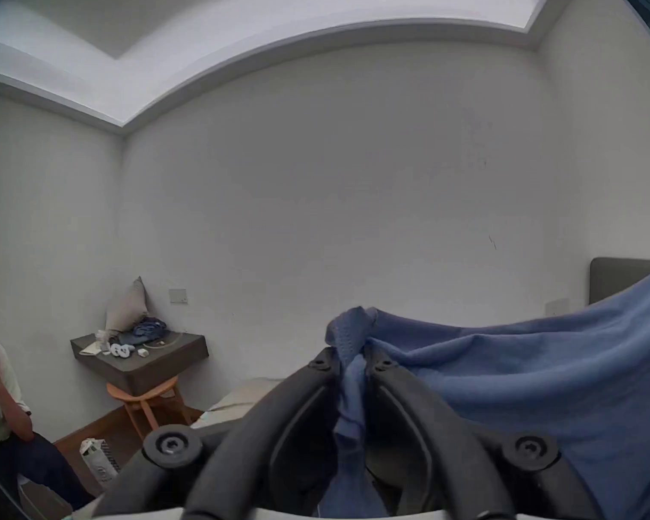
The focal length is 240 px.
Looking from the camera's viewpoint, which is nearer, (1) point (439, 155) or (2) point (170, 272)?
(1) point (439, 155)

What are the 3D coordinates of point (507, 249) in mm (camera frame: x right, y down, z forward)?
(852, -38, 930)

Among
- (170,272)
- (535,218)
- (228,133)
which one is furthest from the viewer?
(170,272)

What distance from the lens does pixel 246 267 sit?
126.7cm

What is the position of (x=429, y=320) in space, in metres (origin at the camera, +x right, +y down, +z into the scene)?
(0.482, 0.291, 1.047)

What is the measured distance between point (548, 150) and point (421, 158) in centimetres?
75.3

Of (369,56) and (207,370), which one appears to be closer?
(369,56)

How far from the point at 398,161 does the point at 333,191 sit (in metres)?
0.34

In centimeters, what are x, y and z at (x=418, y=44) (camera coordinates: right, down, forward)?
(50.2, -123.6, 95.3)

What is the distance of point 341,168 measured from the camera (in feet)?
3.65

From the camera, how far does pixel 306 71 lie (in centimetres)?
112.9

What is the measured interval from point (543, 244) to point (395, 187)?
2.673ft

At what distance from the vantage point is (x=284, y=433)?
59 mm

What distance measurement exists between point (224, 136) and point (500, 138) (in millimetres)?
1542

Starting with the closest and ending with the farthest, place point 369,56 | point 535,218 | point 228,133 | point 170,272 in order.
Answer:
point 535,218
point 369,56
point 228,133
point 170,272

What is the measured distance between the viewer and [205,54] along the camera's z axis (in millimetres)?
1180

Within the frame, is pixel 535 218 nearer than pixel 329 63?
Yes

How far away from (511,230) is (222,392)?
1921 millimetres

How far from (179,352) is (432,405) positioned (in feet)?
4.79

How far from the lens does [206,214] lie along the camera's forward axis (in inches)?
52.08

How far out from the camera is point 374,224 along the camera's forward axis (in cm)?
108.7

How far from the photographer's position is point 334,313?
3.805 ft

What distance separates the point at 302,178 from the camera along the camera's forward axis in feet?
3.81
